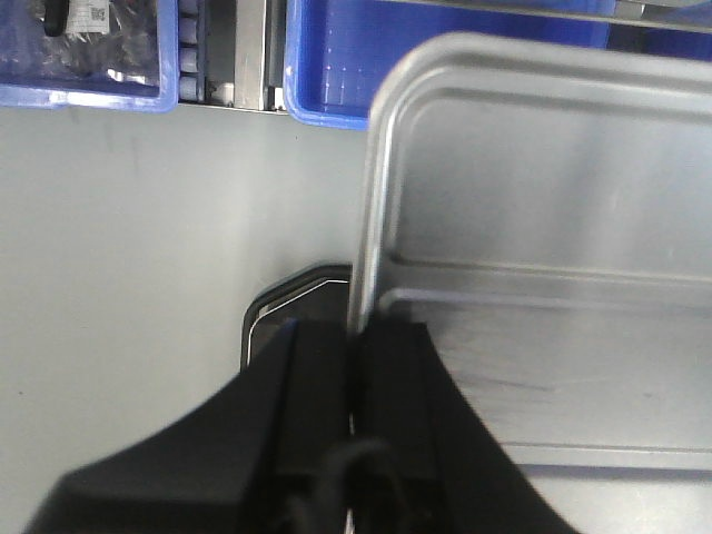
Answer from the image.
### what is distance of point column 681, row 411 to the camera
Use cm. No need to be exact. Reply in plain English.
From the viewpoint of this photo, point column 681, row 411 is 15cm away.

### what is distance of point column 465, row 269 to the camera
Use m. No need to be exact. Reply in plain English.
The distance from the camera to point column 465, row 269 is 0.13m.

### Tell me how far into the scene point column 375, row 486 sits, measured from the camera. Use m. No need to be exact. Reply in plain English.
From the lens, point column 375, row 486 is about 0.08m away.

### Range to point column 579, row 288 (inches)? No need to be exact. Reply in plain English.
Seen from the camera, point column 579, row 288 lies at a depth of 5in.

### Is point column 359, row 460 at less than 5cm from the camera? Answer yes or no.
no

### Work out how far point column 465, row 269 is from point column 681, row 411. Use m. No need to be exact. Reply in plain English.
The direct distance between point column 465, row 269 and point column 681, row 411 works out to 0.08m.

